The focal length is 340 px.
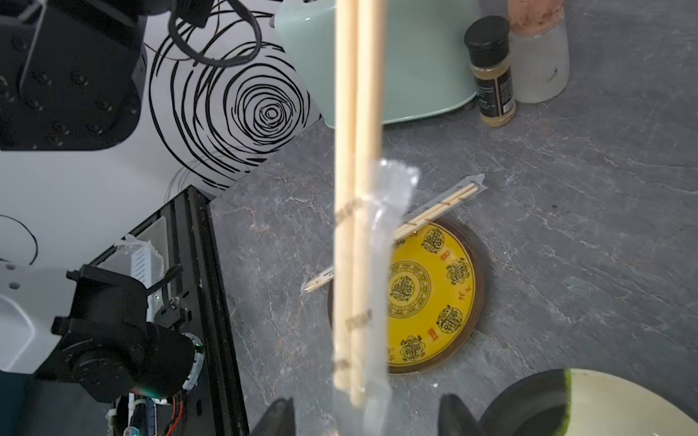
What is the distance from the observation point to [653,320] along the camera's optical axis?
0.235m

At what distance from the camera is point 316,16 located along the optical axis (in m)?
0.363

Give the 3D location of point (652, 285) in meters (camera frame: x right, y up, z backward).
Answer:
(0.227, -0.047, -0.245)

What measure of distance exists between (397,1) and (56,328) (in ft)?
1.260

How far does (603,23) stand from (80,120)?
520 mm

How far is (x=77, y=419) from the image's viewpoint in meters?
0.435

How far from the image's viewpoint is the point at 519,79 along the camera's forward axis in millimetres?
363

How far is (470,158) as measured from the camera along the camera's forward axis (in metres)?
0.380

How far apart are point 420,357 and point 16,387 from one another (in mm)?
548

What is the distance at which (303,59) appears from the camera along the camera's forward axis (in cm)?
40.9

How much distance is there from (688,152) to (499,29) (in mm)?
191

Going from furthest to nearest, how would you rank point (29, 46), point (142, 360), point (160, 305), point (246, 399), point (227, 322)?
point (160, 305), point (227, 322), point (246, 399), point (142, 360), point (29, 46)

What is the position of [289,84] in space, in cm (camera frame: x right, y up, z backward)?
(-9.8, 20.8, -57.6)

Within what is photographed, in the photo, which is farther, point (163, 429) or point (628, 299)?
point (163, 429)

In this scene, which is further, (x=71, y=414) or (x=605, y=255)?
(x=71, y=414)

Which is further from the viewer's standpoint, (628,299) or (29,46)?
(628,299)

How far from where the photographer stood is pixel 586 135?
0.331 m

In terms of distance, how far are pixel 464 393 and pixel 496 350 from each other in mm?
41

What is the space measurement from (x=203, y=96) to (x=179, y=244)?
0.216 meters

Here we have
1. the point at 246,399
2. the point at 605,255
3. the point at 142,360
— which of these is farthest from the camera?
the point at 246,399

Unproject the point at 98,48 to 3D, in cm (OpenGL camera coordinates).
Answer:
(-11.4, 7.2, -16.2)

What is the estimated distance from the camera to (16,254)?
57.1 centimetres

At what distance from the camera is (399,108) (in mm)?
417
